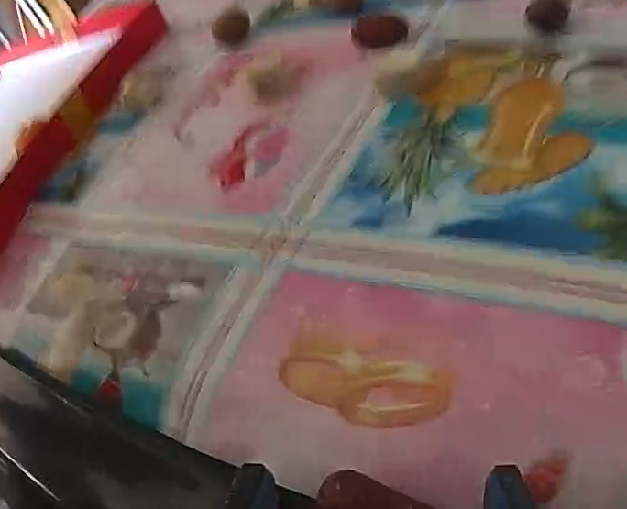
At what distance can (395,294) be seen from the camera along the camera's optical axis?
0.551 feet

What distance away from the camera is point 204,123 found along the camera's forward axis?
0.29 meters

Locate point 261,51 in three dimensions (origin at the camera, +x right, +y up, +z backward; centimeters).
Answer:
(-3.2, 12.0, -32.0)

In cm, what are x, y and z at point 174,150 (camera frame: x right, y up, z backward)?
(-7.2, 5.4, -28.4)

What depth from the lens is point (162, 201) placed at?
0.843 ft

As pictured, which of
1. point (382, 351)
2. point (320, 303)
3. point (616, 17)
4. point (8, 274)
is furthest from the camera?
point (8, 274)

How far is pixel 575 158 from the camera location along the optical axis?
0.18 m

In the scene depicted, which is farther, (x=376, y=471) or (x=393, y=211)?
(x=393, y=211)

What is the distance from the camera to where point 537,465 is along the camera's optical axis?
4.63 inches

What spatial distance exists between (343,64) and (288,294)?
141 mm

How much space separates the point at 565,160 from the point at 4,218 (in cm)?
30.6

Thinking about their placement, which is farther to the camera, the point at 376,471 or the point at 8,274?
the point at 8,274

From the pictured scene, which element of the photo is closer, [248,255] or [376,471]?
[376,471]

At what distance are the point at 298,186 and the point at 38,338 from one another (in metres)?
0.14

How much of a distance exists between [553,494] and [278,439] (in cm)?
7.7

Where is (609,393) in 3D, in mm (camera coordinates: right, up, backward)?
(71, -33, -120)

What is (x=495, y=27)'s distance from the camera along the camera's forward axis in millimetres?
248

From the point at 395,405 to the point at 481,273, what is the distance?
0.155ft

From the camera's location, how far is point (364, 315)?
0.17 metres

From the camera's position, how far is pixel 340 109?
0.813ft

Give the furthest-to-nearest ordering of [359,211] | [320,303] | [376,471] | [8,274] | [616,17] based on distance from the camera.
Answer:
[8,274]
[616,17]
[359,211]
[320,303]
[376,471]

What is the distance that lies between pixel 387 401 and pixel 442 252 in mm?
51

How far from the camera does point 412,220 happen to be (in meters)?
0.19
